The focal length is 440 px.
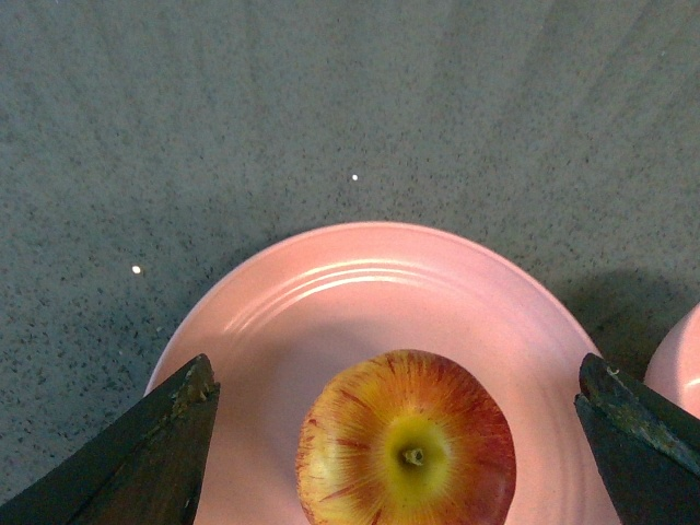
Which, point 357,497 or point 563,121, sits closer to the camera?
point 357,497

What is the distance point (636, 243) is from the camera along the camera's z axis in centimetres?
27.0

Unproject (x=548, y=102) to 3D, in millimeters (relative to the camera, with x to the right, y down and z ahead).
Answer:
(154, -129, 335)

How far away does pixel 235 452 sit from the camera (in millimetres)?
180

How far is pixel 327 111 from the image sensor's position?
0.307 metres

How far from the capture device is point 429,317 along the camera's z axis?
8.63 inches

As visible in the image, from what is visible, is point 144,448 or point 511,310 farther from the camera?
point 511,310

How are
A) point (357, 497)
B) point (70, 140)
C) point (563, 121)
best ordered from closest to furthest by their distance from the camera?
point (357, 497), point (70, 140), point (563, 121)

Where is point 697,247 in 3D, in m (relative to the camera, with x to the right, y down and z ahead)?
(0.219, -0.013, 0.272)

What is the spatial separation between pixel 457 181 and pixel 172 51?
23.5 centimetres

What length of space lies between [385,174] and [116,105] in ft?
0.615

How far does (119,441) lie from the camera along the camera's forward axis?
7.2 centimetres

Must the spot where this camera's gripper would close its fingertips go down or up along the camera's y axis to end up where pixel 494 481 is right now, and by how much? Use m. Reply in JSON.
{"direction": "down", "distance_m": 0.041}

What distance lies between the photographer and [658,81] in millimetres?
362

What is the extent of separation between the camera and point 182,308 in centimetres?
22.0

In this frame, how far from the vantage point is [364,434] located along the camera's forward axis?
13.0 cm

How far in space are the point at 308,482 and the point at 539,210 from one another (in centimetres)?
22.2

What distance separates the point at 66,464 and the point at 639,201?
33.3 cm

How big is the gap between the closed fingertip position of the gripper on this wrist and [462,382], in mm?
50

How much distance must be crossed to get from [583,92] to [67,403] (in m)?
0.402

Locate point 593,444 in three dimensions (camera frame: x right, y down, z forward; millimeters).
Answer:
(53, 38, 94)

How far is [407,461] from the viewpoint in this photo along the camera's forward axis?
0.129m

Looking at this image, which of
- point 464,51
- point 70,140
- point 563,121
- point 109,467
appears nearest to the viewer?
point 109,467

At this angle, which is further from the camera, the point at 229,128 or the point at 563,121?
the point at 563,121

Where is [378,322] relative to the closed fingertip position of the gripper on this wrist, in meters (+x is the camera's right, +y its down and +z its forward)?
(0.006, 0.005, 0.114)

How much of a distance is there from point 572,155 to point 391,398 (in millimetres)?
254

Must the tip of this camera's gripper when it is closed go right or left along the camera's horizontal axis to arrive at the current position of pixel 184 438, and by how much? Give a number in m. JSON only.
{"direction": "left", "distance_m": 0.041}
